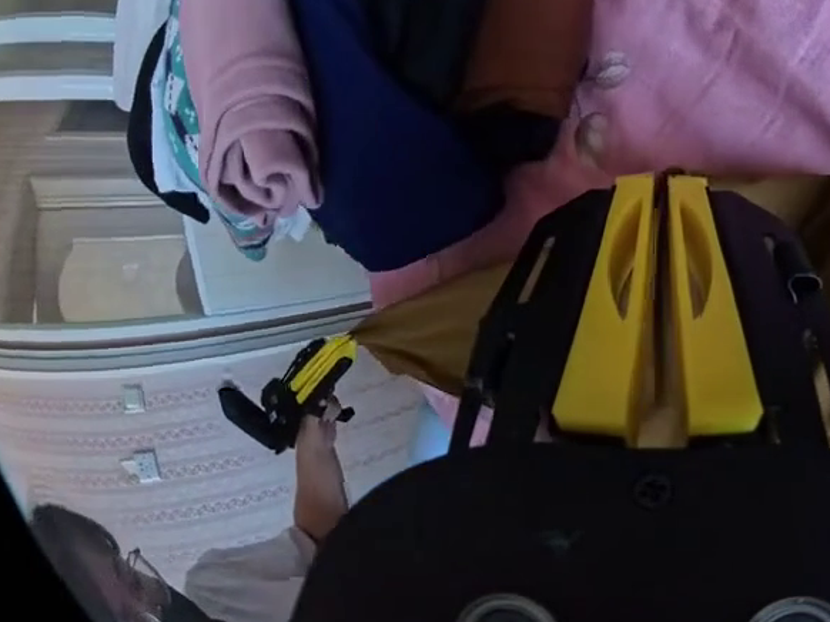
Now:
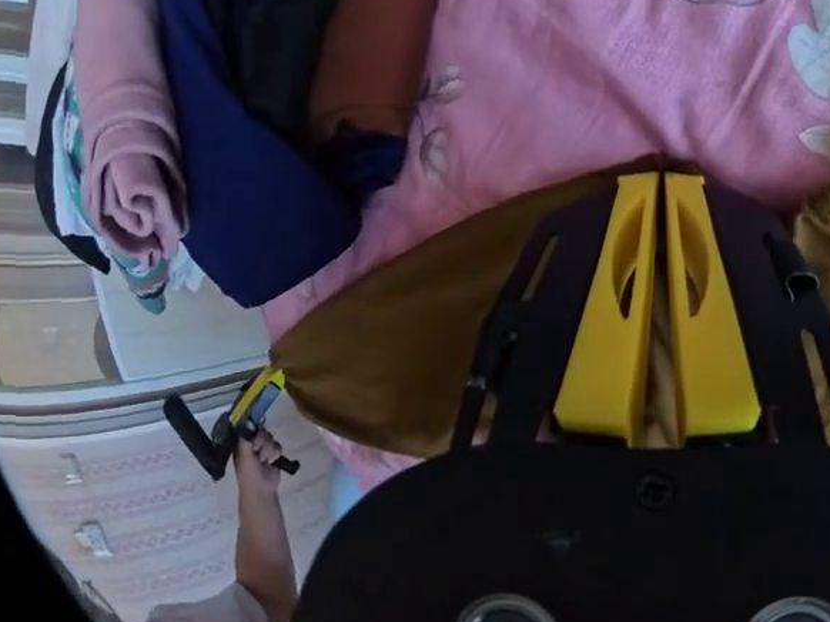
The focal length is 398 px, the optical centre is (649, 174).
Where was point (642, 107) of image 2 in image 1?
out of view
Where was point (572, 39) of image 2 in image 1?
[757, 41]
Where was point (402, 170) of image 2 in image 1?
[553, 150]
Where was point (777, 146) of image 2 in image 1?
out of view
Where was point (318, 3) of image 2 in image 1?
out of view
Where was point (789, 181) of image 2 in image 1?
out of view
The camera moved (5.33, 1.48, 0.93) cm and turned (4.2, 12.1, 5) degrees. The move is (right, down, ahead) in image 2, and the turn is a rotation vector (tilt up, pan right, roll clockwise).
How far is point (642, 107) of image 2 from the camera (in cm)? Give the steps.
Match in image 1: out of view, so can't triangulate
Depth ≈ 21.0 cm
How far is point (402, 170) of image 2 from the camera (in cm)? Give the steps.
Match in image 1: (553, 150)
Lens distortion: too large to triangulate
Depth ≈ 28.6 cm
